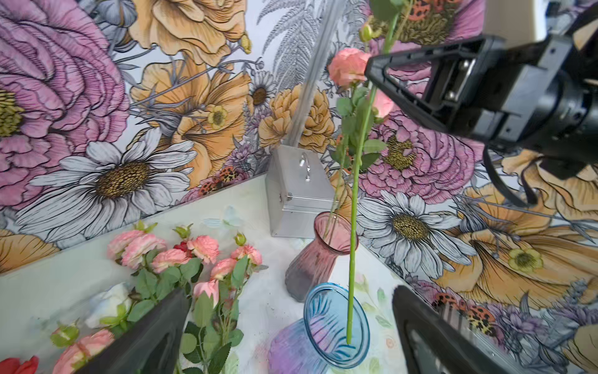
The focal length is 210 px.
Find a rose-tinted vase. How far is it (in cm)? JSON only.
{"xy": [310, 268], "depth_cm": 46.9}
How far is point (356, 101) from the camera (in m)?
0.41
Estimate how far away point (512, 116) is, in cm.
13.8
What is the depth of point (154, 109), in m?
0.44
